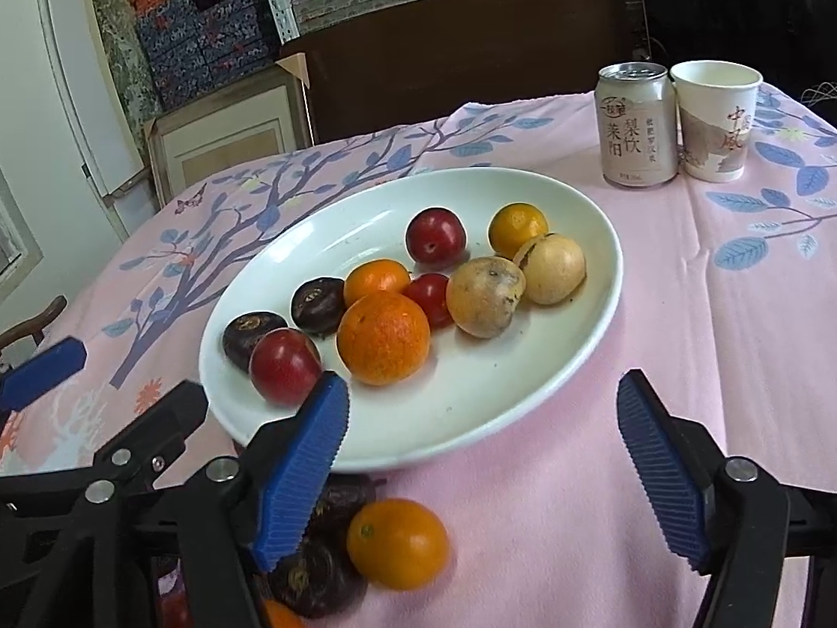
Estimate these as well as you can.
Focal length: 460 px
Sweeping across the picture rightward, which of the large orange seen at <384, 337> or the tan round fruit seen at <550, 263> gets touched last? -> the tan round fruit
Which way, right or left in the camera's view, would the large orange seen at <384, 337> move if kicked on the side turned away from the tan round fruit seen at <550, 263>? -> right
